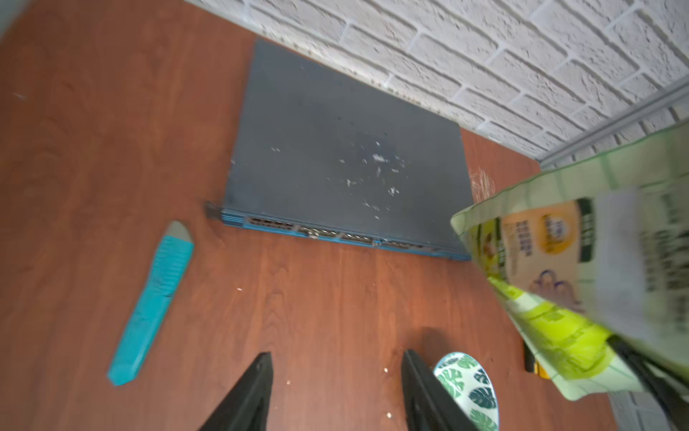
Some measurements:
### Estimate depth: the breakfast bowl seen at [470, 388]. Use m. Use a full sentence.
The breakfast bowl seen at [470, 388] lies at roughly 0.353 meters from the camera.

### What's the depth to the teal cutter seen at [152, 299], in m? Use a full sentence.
The distance from the camera to the teal cutter seen at [152, 299] is 0.258 meters.

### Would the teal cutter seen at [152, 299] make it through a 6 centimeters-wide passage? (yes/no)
Yes.

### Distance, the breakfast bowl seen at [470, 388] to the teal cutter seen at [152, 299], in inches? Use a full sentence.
A string stretched from the breakfast bowl seen at [470, 388] to the teal cutter seen at [152, 299] would measure 17.0 inches.

